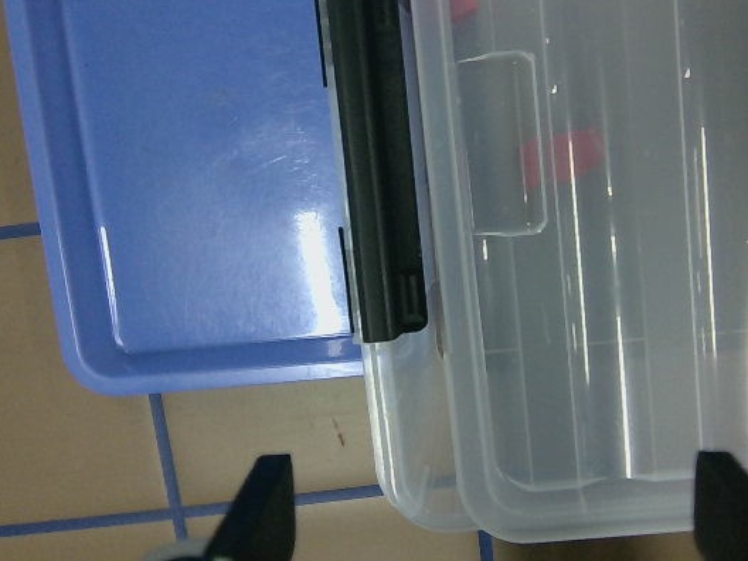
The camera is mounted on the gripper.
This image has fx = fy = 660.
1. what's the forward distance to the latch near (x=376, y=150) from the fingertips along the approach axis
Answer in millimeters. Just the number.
154
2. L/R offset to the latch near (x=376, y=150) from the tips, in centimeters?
left: 4.6
